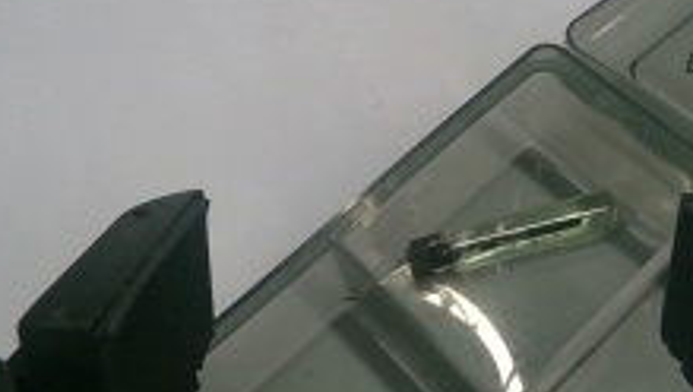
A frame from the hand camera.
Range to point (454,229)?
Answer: roughly 174 mm
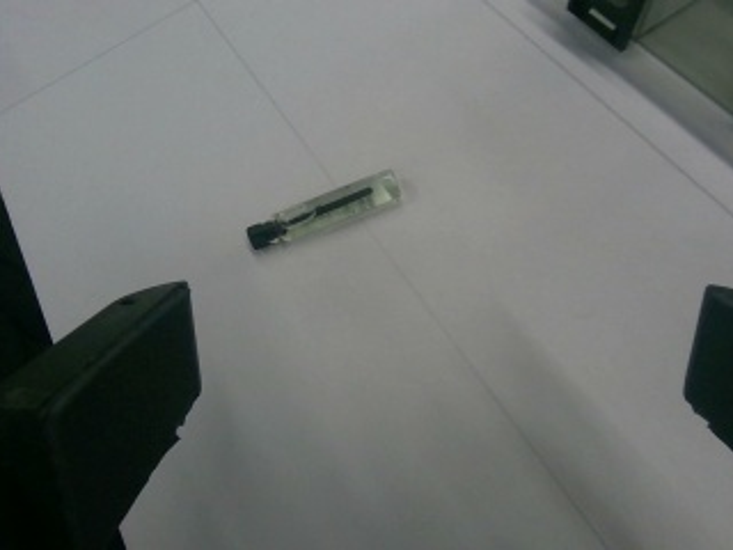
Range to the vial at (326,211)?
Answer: roughly 165 mm
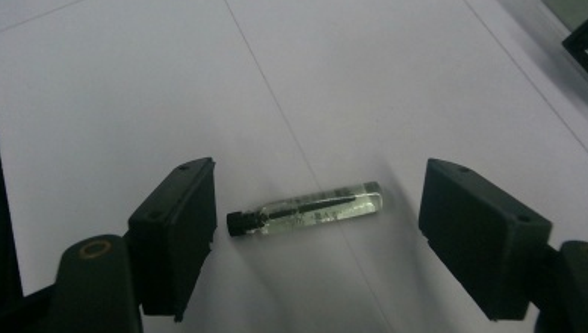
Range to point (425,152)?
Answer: roughly 122 mm
